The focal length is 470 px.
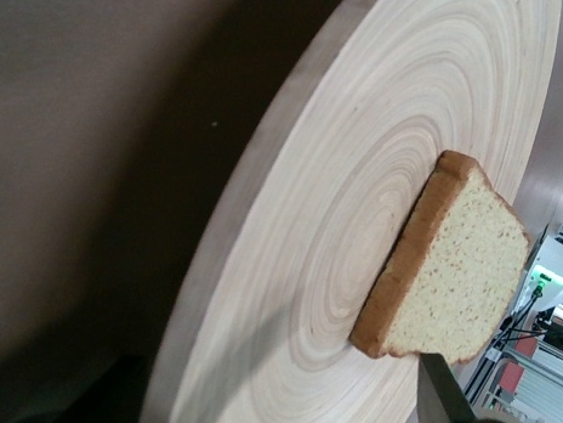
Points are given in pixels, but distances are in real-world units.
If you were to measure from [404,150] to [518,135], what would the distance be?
0.125 meters

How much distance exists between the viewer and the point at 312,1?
0.469ft

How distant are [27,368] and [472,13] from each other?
18.6cm

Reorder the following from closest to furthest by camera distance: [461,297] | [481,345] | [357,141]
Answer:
[357,141]
[461,297]
[481,345]

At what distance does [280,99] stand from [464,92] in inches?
6.47

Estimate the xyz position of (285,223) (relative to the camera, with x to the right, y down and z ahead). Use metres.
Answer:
(0.001, 0.003, 0.132)

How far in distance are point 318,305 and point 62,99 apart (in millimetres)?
138

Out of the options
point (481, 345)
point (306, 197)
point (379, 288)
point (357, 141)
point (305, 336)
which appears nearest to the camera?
point (306, 197)

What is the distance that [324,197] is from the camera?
0.162 metres

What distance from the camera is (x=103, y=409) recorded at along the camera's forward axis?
0.129 metres

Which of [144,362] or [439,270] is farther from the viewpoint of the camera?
[439,270]

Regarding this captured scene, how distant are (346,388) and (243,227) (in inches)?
7.96

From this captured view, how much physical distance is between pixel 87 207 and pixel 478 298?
0.846 ft

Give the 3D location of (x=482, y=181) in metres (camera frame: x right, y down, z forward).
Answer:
(0.111, -0.016, 0.252)

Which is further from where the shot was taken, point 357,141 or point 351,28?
point 357,141

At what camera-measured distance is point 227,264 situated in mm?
92

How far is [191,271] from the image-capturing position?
0.093 metres

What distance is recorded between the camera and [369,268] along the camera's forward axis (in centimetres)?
23.9

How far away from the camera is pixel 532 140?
0.301 metres

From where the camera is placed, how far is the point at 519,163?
308 millimetres

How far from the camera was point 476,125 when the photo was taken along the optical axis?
254 mm

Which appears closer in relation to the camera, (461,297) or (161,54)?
(161,54)

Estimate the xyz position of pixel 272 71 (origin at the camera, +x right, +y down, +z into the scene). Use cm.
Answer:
(-0.3, -4.3, 14.3)
